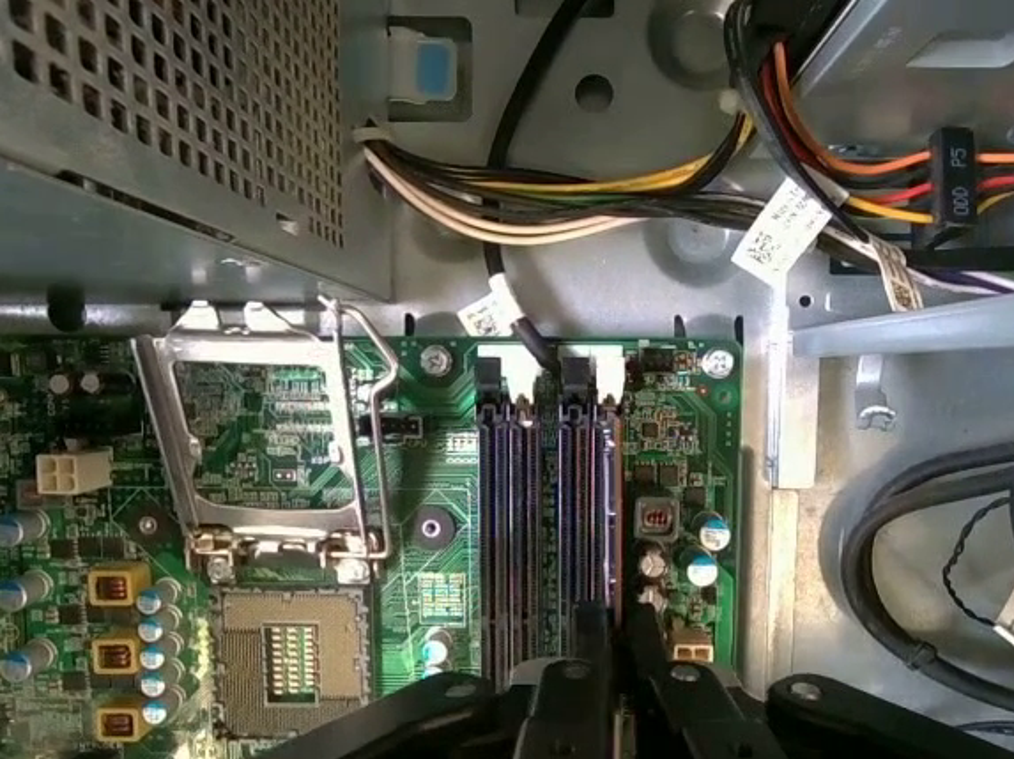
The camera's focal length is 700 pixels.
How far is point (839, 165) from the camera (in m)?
0.15
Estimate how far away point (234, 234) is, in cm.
9.8
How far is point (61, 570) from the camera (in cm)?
18.3
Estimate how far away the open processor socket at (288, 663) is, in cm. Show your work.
Actual size ≈ 4.0 cm
Edges: (218, 664), (369, 662)
Apparent size = √((369 − 218)² + (664 − 662)²) = 151 px
Distance from the camera = focal length × actual size ÷ apparent size = 700 × 4.0 ÷ 151 = 18.5 cm
